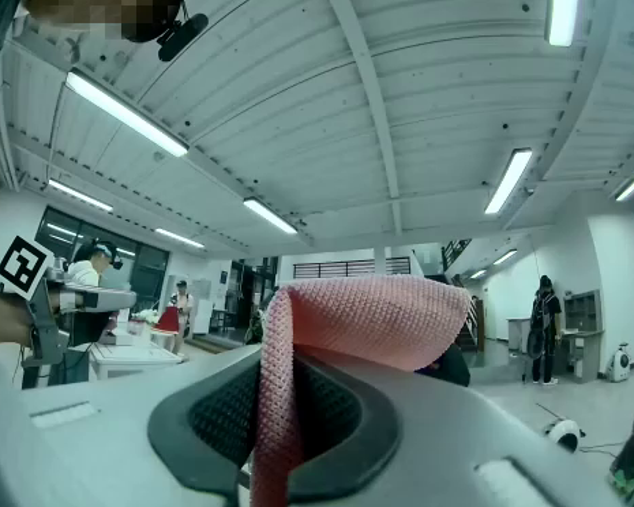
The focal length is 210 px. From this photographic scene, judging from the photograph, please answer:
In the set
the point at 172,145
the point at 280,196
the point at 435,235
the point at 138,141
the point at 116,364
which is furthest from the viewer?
the point at 435,235

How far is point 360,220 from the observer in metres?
3.704

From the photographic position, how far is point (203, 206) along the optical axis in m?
3.224

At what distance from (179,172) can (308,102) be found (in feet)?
6.484

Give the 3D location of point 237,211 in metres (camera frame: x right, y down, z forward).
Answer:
(-1.400, -0.742, 3.435)

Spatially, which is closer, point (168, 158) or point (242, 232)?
point (168, 158)

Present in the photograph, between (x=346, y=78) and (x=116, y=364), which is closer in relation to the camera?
(x=116, y=364)

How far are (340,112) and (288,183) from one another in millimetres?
1252

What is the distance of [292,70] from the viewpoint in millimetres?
1226

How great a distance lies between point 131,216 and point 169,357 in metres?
4.255

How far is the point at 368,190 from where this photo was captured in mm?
2809

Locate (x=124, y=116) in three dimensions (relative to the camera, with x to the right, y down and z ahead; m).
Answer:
(-1.477, -1.088, 0.992)

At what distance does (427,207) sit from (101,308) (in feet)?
12.292

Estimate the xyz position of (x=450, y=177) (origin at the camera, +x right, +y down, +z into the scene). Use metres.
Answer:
(1.768, -0.949, 2.424)

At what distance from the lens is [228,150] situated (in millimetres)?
2021

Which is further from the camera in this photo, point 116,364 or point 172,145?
point 172,145

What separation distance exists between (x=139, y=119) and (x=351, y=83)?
1730 millimetres

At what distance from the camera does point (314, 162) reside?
229.2 centimetres

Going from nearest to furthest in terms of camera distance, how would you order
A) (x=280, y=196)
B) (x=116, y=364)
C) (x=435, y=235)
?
(x=116, y=364) < (x=280, y=196) < (x=435, y=235)

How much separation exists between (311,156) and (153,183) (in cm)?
246.9

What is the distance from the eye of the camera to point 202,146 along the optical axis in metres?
1.910

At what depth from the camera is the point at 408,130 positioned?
1.781m

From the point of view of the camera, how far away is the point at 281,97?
1.455 meters
